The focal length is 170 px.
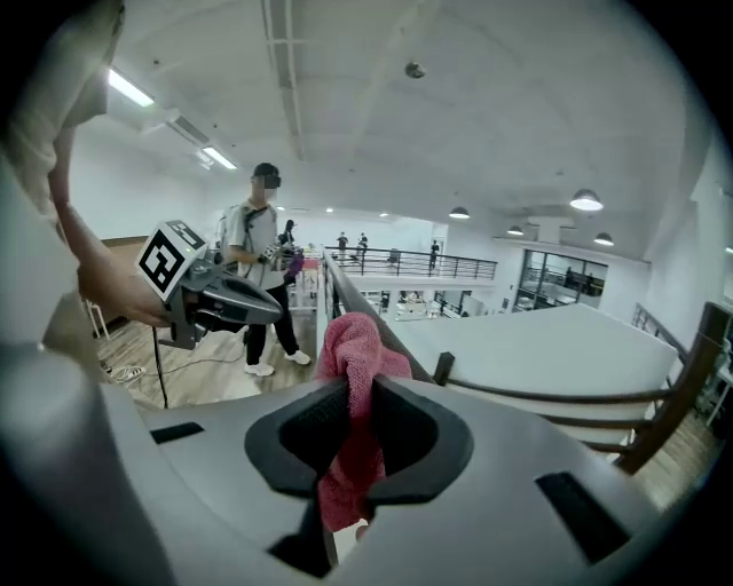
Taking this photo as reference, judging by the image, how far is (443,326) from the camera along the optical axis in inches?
92.26

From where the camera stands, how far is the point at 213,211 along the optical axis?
3.95 meters

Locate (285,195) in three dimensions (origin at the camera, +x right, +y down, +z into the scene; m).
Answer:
(-2.280, -2.815, 4.495)

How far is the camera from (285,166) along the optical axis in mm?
3985

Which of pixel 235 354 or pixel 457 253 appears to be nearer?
pixel 235 354

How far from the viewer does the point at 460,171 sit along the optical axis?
3.91 meters

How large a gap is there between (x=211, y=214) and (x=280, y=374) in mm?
5442

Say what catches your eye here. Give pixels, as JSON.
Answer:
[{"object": "cloth", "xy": [354, 354]}]

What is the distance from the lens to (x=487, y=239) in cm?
669.5

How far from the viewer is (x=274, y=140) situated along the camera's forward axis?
9.825 feet

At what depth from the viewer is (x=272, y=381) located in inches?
54.99

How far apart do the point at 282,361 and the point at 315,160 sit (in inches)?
195.83

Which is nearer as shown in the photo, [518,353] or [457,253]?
[518,353]

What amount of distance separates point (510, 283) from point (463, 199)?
4415 mm

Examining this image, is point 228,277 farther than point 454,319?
No

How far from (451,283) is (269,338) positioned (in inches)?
257.79

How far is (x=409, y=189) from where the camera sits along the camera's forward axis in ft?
16.19

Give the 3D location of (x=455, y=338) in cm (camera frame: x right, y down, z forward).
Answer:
(120.9, 62.6, 209.8)
